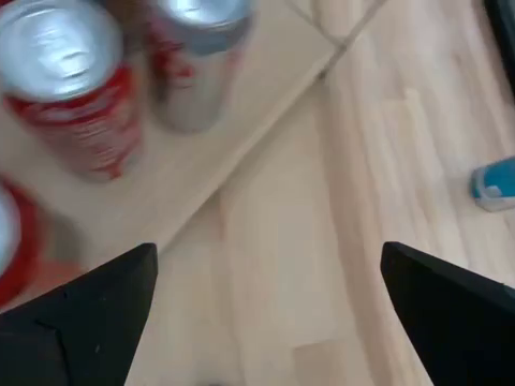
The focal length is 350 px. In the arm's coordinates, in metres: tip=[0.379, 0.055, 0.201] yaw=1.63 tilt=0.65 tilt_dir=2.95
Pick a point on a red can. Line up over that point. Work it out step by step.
Red can: at (54, 49)
Where the gripper would land: (210, 276)
Error right in the image ≈ -0.090 m
Error up in the image ≈ 0.092 m
Image right, in the arm's axes = (cos(yaw), sin(yaw)) = (cos(1.63), sin(1.63)) = (-0.059, 0.998)
Image up, in the arm's axes = (-sin(yaw), cos(yaw)) = (-0.998, -0.059)
Move = error right · image right + error up · image up = -0.090 · (-0.059, 0.998) + 0.092 · (-0.998, -0.059) = (-0.087, -0.095) m
Target = tip + move = (0.379, 0.055) + (-0.087, -0.095) = (0.292, -0.040) m
Length of the move = √((-0.087)² + (-0.095)²) = 0.129 m
Lined up to begin with (within 0.02 m)? 0.129 ≥ 0.02, so no
